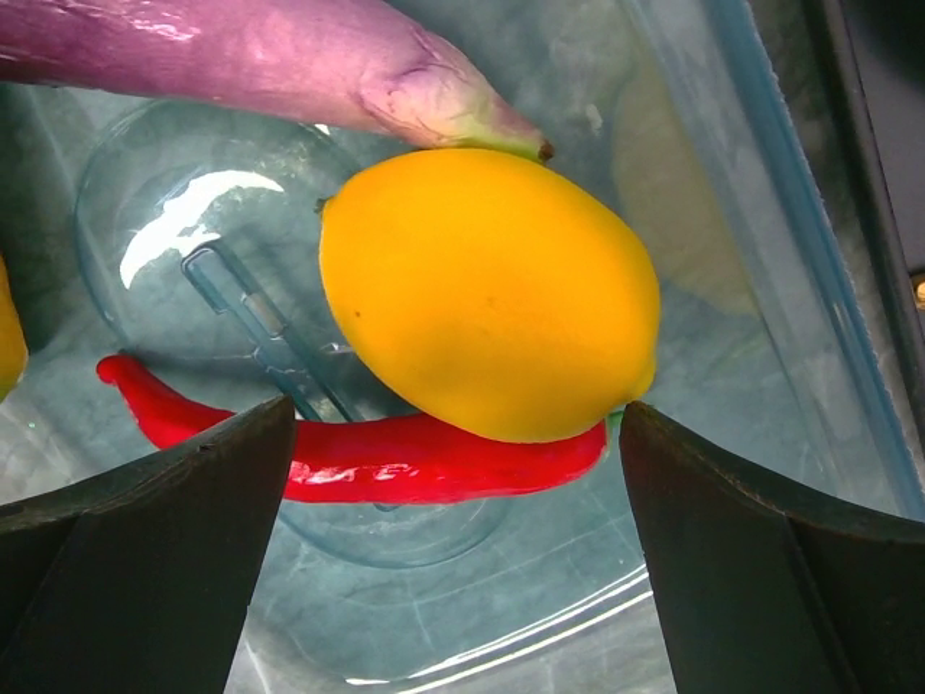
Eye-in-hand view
State the lateral offset of the yellow fruit at x=489, y=289 with respect to the gripper tips. -> It comes to 0.9 centimetres right.
How much distance separates the camera from the yellow fruit at x=489, y=289? -> The yellow fruit at x=489, y=289 sits about 11.9 centimetres away.
